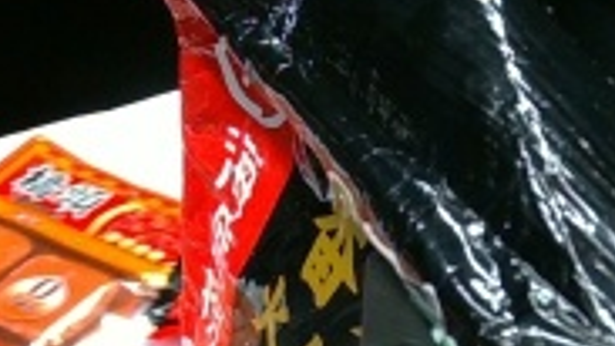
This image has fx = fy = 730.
Estimate the extra distance from the camera to the point at (21, 327) compared with the point at (206, 256). I need it in mm. -> about 257 millimetres
Estimate the extra distance from the camera to the point at (216, 250) compared with the point at (431, 340). I need it in mm. -> about 92 millimetres
Estimate the extra distance from the camera to the point at (173, 102) compared with the point at (458, 11). I need it in mm. -> about 563 millimetres
Depth reading at the crumpled packet located at (408, 95) (mm)? -> about 87 millimetres
Give me the depth of the point at (475, 280). I need it in mm. -> about 70 millimetres
